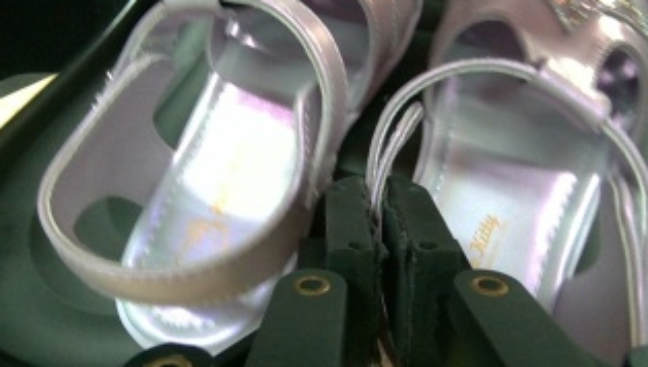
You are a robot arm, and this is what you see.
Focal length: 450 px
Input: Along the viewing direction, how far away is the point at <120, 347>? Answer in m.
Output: 0.146 metres
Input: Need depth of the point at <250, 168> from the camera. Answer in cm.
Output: 14.7 centimetres
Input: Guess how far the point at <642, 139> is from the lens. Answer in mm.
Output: 156 millimetres
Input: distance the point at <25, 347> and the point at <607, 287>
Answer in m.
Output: 0.177 metres
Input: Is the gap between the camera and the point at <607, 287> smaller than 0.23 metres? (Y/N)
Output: Y
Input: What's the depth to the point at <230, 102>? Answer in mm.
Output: 157 millimetres
